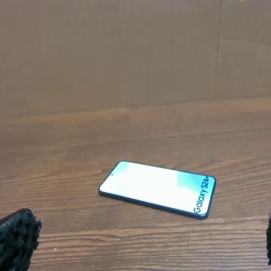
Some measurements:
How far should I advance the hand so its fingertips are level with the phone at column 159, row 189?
204 mm.
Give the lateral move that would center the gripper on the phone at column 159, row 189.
5 mm right.
